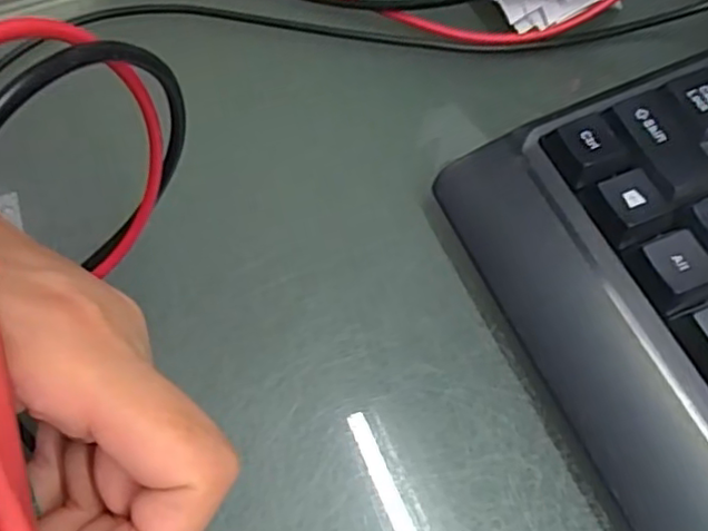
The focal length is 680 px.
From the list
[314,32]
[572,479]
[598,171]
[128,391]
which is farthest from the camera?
[314,32]

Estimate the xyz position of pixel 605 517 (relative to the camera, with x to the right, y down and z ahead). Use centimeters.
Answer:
(7.1, 7.3, 19.9)

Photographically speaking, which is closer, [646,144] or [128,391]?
[128,391]

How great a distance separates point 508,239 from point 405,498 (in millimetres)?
90

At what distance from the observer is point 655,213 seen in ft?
0.718

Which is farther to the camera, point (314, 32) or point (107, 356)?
point (314, 32)

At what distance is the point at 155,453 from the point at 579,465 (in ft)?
0.431

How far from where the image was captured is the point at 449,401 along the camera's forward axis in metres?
0.215

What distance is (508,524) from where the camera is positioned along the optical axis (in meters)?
0.196

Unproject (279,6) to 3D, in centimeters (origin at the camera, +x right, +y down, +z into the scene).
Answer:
(-3.3, -11.1, 30.4)

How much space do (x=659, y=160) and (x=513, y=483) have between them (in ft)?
0.356

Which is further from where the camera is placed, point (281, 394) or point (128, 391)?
point (281, 394)

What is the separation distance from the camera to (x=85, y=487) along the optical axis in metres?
0.162

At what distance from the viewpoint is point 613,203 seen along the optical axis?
0.221 m

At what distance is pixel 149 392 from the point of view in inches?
5.29

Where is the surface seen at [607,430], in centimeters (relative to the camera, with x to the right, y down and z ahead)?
(7.0, 4.7, 19.8)

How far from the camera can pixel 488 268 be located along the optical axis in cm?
23.0

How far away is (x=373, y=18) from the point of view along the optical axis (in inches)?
11.79

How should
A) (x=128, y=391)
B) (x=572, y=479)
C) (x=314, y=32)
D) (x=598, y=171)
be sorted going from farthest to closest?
(x=314, y=32) → (x=598, y=171) → (x=572, y=479) → (x=128, y=391)

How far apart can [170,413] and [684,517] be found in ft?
0.455

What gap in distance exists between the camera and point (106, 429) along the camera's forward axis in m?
0.131

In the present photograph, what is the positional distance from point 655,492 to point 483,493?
0.145 ft

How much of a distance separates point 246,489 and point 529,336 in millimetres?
98
